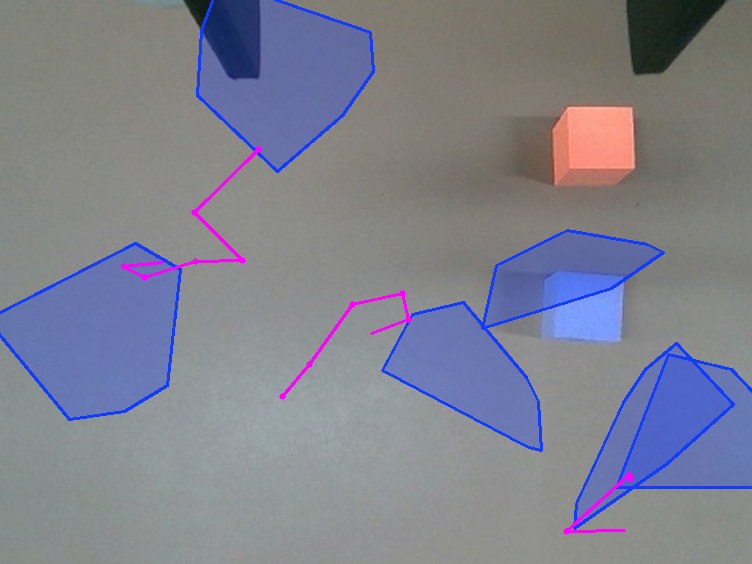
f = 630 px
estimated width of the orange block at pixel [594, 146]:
3.1 inches
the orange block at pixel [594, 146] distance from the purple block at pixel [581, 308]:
6.1 inches
